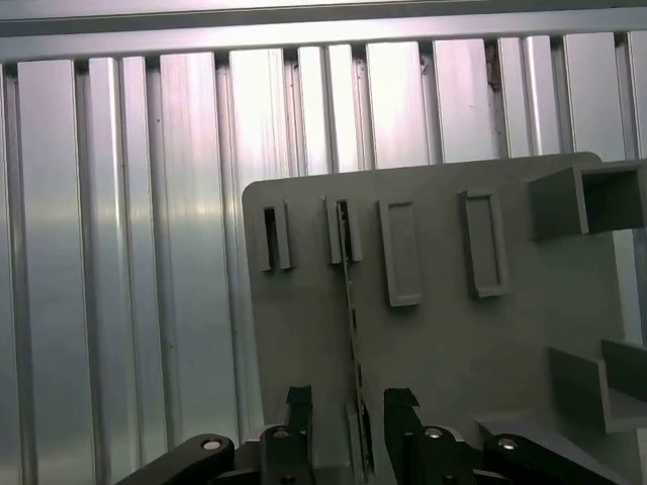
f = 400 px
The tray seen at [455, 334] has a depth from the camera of 220 mm.
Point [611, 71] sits 238 mm from the camera.
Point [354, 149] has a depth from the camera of 230 mm.
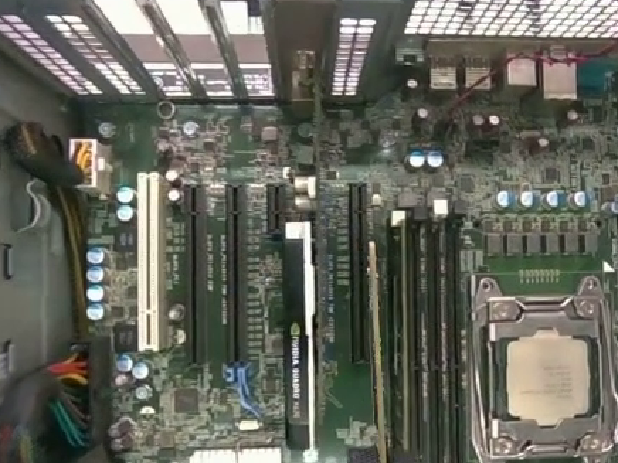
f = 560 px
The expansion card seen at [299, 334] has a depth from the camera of 215 mm.
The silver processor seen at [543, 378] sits 274 mm from the camera.
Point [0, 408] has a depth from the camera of 216 mm.
